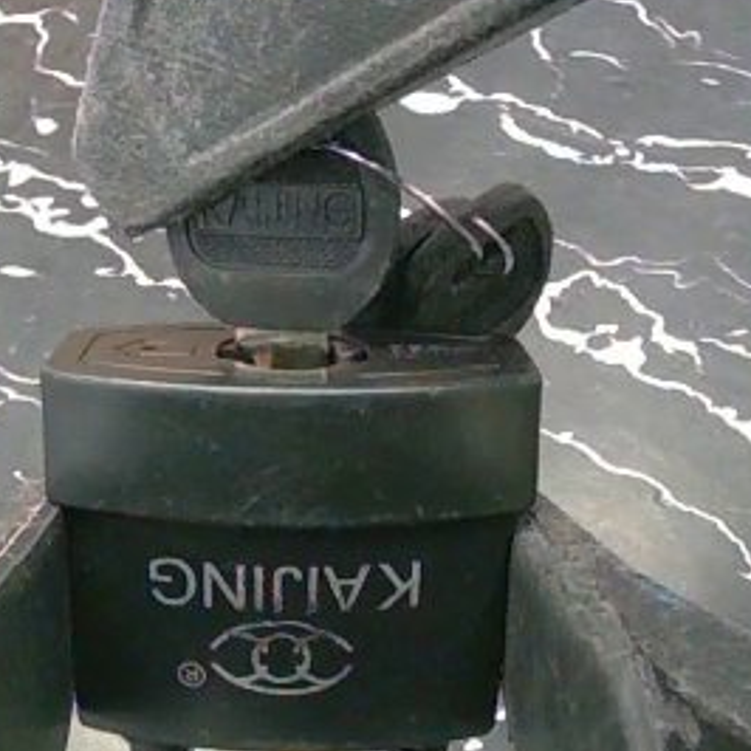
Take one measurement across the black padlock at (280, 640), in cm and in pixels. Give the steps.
Actual size ≈ 5.0 cm
Endpoints: (75, 632), (501, 650)
Size in pixels = √((501 - 75)² + (650 - 632)²) = 426 px
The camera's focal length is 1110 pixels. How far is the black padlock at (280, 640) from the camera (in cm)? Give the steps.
Depth = focal length · actual size / size in pixels = 1110 · 5.0 / 426 = 13.0 cm
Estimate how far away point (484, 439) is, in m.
0.121
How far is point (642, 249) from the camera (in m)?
0.299
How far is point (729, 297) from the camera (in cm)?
28.7
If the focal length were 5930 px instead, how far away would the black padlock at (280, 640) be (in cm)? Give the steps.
Depth = focal length · actual size / size in pixels = 5930 · 5.0 / 426 = 69.6 cm
